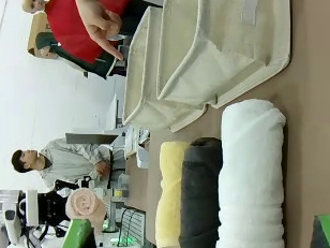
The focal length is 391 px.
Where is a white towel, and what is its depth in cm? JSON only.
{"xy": [251, 182], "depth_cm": 44.5}
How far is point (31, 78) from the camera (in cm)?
442.6
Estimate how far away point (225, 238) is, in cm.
45.2
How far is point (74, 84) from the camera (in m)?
4.70
